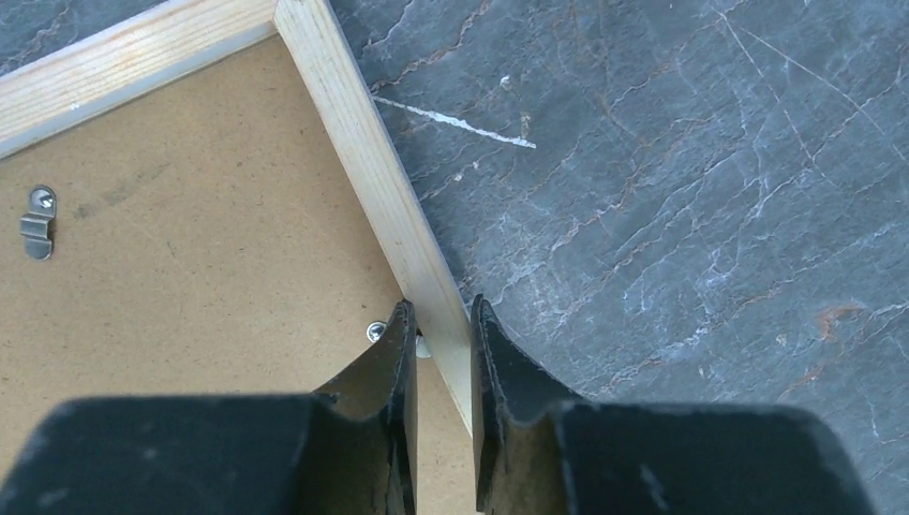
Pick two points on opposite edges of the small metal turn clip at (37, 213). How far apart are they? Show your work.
Real size ≈ 2.4 cm
Edges: (34, 258), (40, 186)
Size in the image = √((40 - 34)² + (258 - 186)²) = 72 px
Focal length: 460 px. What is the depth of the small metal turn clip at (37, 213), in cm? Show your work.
Distance from the camera = focal length · real size / size in the image = 460 · 2.4 / 72 = 15.3 cm
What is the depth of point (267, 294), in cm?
15.8
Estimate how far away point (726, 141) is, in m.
0.16
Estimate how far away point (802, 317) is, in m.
0.17
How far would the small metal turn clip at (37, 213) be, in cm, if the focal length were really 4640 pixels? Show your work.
Distance from the camera = focal length · real size / size in the image = 4640 · 2.4 / 72 = 154.7 cm
